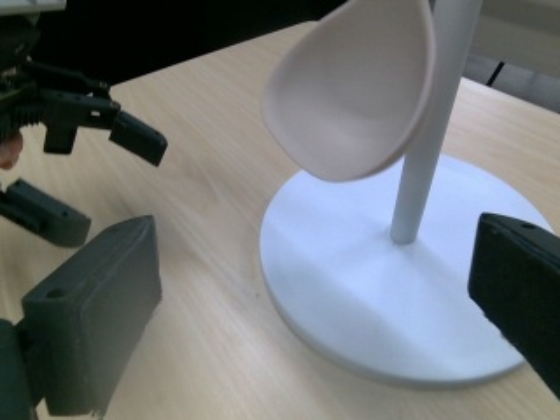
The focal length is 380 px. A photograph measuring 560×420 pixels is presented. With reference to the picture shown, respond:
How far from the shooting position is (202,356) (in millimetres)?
231

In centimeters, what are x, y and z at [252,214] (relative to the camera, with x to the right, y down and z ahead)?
(-2.2, 0.4, 31.4)

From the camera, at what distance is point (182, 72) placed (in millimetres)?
523

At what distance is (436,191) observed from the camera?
0.998 feet

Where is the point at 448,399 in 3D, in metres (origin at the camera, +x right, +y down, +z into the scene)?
(0.091, 0.102, 0.203)

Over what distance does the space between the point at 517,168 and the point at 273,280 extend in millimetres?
243

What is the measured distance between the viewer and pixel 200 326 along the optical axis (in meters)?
0.24

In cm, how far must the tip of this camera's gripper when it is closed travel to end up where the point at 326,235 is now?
17.0

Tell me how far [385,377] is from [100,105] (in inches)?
9.61

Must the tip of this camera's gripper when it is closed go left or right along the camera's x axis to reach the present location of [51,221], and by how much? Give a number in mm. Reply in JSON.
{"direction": "left", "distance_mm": 123}

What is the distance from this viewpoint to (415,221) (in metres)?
0.25

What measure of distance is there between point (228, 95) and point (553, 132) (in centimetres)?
35.2

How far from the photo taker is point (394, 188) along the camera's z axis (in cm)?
31.2

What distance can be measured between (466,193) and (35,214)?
0.958ft

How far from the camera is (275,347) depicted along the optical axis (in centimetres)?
23.2

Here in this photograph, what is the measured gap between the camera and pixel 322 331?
22.6 cm

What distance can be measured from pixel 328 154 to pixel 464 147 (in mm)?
240

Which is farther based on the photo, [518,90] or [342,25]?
[518,90]

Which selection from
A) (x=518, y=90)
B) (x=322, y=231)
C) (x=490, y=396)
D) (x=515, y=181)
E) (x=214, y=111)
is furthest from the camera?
(x=518, y=90)

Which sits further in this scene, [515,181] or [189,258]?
[515,181]

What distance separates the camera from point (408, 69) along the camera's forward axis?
0.16 meters

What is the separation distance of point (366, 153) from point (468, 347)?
130mm

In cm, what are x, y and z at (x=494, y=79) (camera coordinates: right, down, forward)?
(99.6, -60.7, 175.3)

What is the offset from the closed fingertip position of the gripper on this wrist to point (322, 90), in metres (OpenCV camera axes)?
(0.012, -0.065, 0.073)

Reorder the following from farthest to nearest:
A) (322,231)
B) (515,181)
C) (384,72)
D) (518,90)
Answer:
1. (518,90)
2. (515,181)
3. (322,231)
4. (384,72)

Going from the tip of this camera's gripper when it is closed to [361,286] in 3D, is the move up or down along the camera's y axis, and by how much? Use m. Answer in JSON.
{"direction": "down", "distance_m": 0.043}

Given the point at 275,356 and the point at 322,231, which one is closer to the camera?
the point at 275,356
